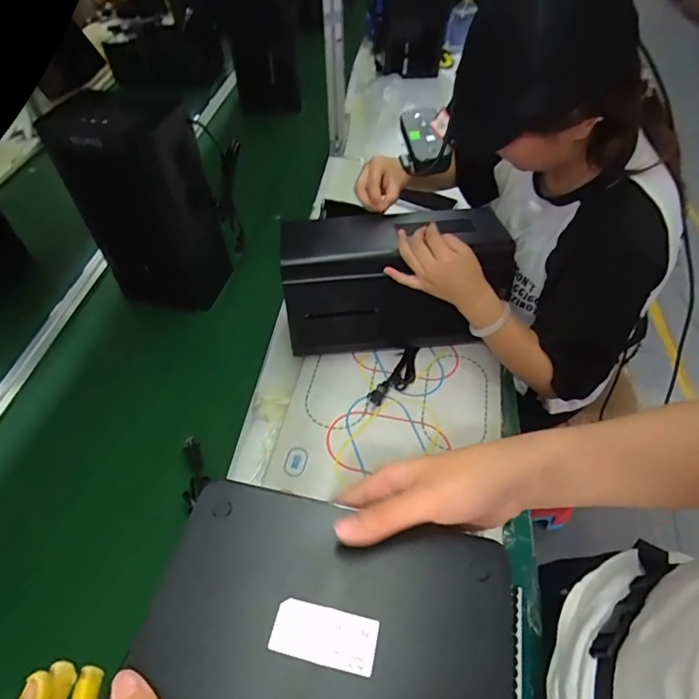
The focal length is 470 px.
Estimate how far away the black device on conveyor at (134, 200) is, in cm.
82.7
